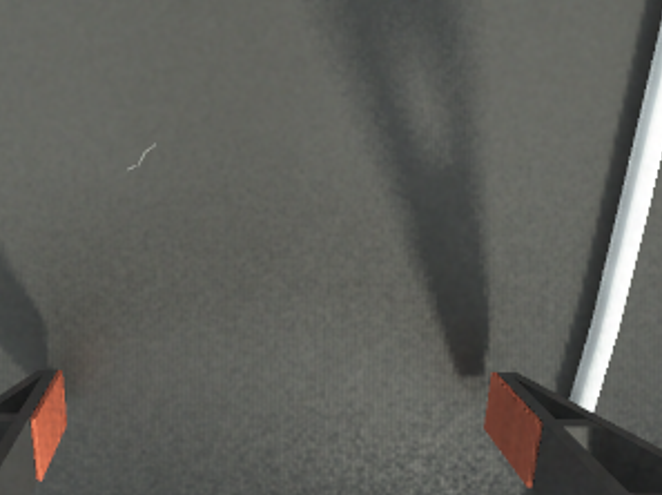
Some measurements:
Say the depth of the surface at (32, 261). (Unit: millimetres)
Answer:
Approximately 116 mm.
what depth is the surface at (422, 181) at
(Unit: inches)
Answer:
Approximately 4.9 in.
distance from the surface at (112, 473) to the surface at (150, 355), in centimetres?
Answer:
Approximately 3.2 cm.
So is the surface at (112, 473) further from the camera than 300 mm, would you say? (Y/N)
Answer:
N.
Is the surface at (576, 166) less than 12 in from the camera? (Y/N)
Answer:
Y.
